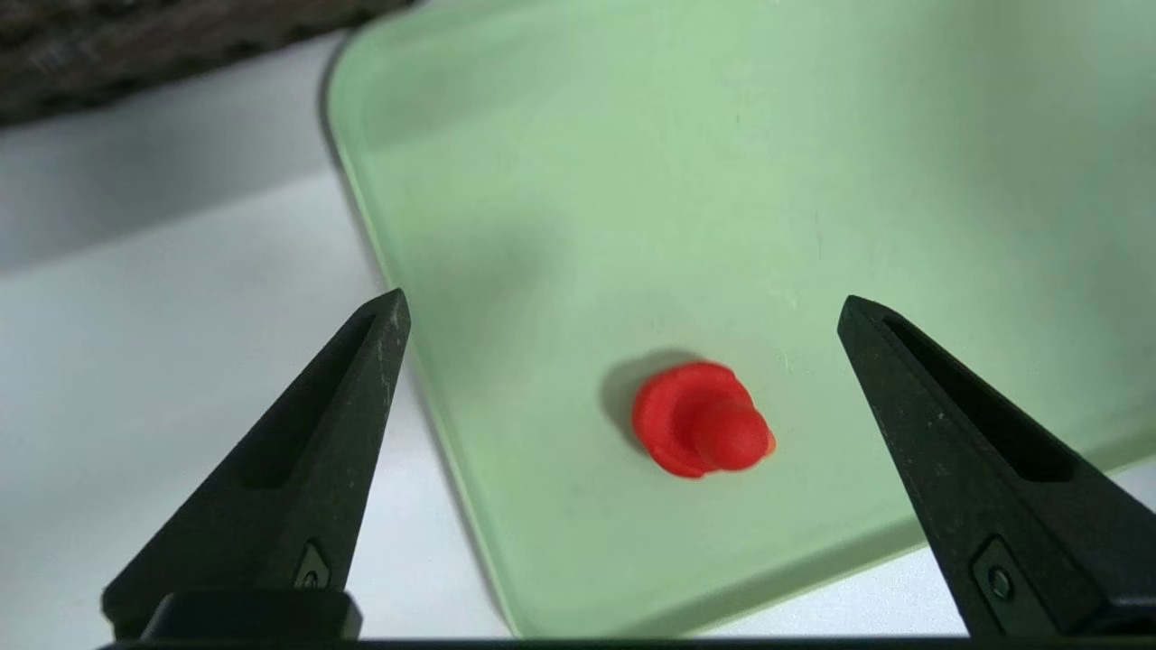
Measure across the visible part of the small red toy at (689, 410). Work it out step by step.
Actual span ≈ 4.2 cm
Endpoints: (665, 371), (726, 469)
Span in pixels = √((726 − 665)² + (469 − 371)²) = 115 px
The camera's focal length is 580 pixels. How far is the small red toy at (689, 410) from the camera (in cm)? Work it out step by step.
Depth = focal length × actual span ÷ span in pixels = 580 × 4.2 ÷ 115 = 21.2 cm
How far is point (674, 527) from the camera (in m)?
0.248
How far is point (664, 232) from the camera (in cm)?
24.2
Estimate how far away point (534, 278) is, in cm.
23.8
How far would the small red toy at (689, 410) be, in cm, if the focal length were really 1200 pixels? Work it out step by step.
Depth = focal length × actual span ÷ span in pixels = 1200 × 4.2 ÷ 115 = 43.8 cm
